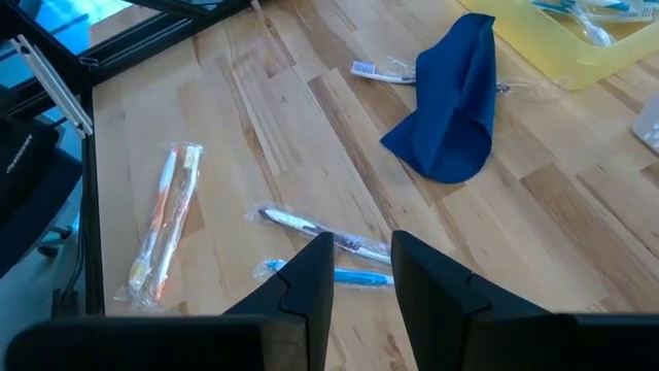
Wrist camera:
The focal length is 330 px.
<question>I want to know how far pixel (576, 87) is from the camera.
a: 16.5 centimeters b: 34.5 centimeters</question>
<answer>b</answer>
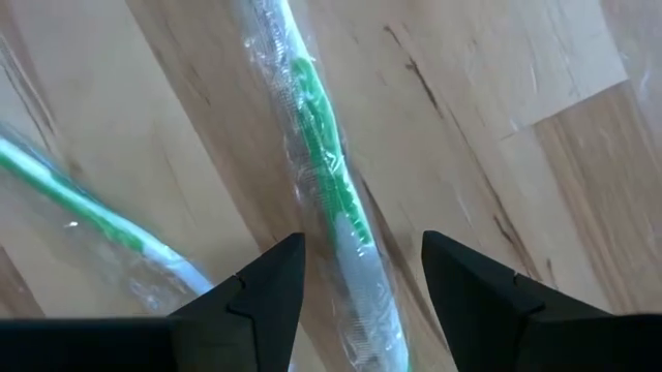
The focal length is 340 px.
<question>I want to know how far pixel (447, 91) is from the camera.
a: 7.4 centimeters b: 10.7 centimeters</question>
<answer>b</answer>
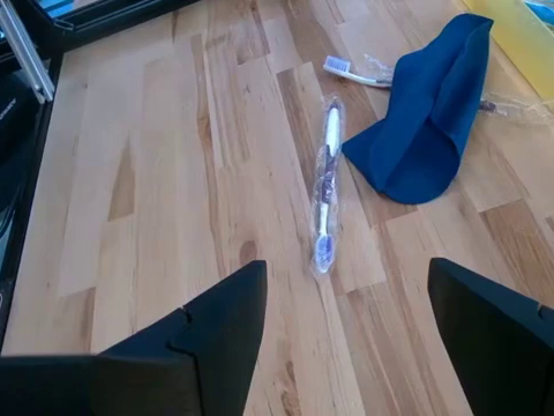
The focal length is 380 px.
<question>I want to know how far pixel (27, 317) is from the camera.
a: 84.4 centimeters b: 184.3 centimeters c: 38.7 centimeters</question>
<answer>c</answer>
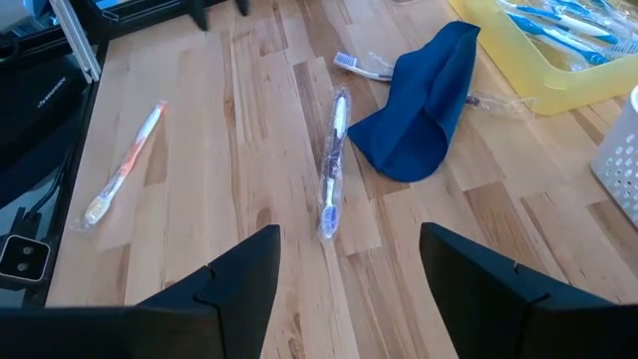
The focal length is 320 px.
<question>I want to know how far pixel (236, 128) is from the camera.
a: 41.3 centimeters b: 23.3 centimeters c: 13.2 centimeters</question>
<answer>a</answer>
